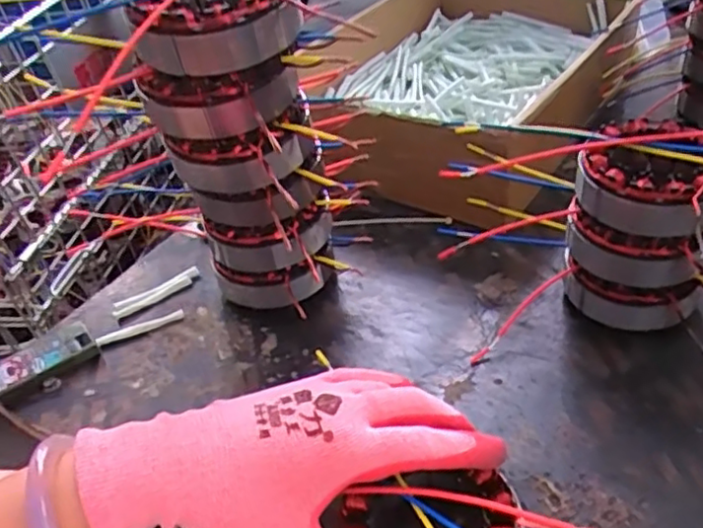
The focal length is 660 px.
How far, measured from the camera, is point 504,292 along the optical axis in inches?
18.41

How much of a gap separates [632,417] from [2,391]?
398 mm

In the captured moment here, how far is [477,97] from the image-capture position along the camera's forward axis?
585 mm

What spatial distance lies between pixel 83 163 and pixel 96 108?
0.21 metres

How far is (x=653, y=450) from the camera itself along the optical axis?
1.156 feet

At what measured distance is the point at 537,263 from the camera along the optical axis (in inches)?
19.27

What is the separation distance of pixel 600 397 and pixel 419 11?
497mm

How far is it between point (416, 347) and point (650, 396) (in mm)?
147

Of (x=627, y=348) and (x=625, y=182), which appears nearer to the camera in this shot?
(x=625, y=182)

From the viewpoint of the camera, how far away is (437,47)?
27.58 inches

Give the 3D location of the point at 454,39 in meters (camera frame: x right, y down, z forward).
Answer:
(0.113, -0.245, 0.718)

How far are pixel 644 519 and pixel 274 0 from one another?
1.045 ft

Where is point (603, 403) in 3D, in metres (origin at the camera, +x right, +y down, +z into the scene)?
(0.151, 0.083, 0.384)

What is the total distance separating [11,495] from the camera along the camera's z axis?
10.99 inches

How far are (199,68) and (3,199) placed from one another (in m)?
1.11

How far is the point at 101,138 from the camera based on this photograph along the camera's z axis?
1149 mm

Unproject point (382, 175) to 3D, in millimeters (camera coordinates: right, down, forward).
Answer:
(24, -69, 515)

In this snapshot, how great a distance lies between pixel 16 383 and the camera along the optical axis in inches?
17.59

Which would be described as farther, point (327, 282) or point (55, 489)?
point (327, 282)

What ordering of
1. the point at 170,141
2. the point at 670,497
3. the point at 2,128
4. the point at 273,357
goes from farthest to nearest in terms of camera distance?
the point at 2,128, the point at 273,357, the point at 170,141, the point at 670,497

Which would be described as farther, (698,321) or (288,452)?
(698,321)

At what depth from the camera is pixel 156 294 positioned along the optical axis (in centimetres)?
50.8

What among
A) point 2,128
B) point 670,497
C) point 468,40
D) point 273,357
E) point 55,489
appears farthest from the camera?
point 2,128
